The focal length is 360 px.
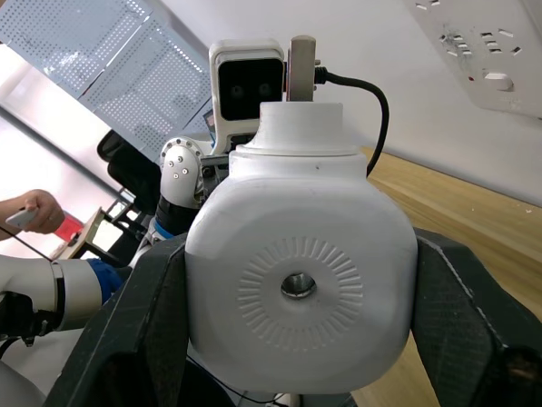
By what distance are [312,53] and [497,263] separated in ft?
1.20

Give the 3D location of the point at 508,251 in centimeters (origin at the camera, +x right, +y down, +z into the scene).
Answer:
(24.4, 4.9, 36.7)

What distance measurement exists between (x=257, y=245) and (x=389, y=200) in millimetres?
35

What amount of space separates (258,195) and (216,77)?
169mm

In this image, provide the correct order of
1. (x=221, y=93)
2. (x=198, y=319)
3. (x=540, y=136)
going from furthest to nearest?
1. (x=540, y=136)
2. (x=221, y=93)
3. (x=198, y=319)

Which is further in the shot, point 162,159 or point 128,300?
point 162,159

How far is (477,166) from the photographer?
0.43 metres

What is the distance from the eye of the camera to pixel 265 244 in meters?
0.08

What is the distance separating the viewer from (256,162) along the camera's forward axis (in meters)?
0.09

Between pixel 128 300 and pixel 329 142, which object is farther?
pixel 329 142

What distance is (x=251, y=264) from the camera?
84 millimetres

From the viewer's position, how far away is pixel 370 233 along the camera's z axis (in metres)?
0.08

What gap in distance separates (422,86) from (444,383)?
36.6cm

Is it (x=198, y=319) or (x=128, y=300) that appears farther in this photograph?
(x=198, y=319)

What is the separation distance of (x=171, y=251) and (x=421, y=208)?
0.47 meters

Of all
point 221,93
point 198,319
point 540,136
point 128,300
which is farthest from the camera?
point 540,136

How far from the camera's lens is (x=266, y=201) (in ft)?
0.27

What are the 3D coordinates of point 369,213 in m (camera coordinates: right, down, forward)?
(0.023, 0.002, 0.083)

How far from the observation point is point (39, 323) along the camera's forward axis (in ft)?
1.00

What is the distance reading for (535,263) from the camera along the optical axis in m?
0.34

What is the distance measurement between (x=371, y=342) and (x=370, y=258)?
22 mm

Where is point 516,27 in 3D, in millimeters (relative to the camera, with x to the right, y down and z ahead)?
(134, -96, 194)

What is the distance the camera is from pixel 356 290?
0.09 meters
